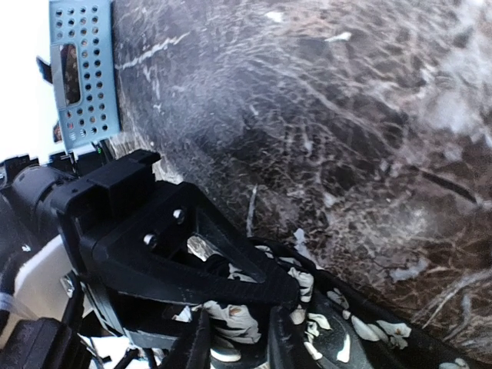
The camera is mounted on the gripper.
Query: How far ahead along the tool axis is the blue basket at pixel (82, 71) from the TCP?
a. 3.7 cm
b. 24.3 cm
c. 13.0 cm
d. 7.0 cm
Result: b
Query: Compute the x-y correction (tool frame, no approach) needed to point the gripper at the blue basket.
a. left: 19.8 cm and up: 10.0 cm
b. right: 19.8 cm and down: 10.0 cm
c. left: 19.8 cm and down: 10.0 cm
d. right: 19.8 cm and up: 10.0 cm
Result: a
